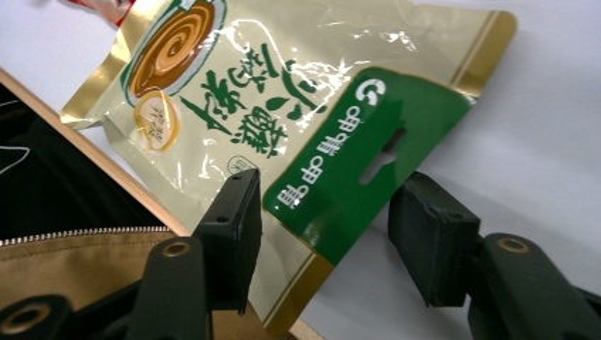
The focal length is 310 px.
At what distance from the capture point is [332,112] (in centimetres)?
13.0

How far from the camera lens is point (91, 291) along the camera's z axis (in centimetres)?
18.7

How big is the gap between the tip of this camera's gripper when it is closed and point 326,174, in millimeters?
8

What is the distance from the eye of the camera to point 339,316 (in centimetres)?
11.4

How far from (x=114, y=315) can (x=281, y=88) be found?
0.106 m

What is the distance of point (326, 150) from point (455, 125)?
0.154 ft

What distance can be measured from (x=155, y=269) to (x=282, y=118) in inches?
3.54

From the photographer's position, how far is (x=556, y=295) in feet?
0.170

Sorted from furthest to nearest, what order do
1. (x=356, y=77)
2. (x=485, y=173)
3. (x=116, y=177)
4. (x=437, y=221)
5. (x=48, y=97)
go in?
(x=48, y=97), (x=116, y=177), (x=356, y=77), (x=485, y=173), (x=437, y=221)

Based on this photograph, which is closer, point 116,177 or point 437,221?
point 437,221

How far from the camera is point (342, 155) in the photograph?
4.70 inches

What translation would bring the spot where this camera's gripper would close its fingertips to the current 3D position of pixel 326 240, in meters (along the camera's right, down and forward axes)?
(0.001, 0.019, 0.002)

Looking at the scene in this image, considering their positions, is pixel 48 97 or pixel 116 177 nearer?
pixel 116 177

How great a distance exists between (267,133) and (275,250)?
50 millimetres

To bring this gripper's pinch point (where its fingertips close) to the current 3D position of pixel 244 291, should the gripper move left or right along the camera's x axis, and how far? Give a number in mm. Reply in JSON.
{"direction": "left", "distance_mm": 23}

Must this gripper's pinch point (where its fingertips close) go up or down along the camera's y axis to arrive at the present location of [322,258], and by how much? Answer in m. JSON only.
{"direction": "down", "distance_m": 0.026}

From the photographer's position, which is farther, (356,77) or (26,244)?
(26,244)

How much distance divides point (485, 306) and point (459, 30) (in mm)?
104

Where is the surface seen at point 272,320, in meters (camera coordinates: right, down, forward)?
(-0.010, 0.058, 0.118)

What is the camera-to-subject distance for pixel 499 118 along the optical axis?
0.358 ft

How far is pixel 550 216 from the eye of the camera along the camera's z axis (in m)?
0.098

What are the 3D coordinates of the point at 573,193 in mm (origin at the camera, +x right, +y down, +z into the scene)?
(86, 7, 97)

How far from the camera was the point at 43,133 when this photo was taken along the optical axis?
11.69 inches

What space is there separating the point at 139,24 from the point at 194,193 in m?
0.101

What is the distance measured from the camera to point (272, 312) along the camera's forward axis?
119 mm

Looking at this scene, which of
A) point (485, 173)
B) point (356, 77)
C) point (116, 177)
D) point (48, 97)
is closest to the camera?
point (485, 173)

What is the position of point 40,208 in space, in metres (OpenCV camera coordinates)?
(-0.183, 0.028, 0.216)
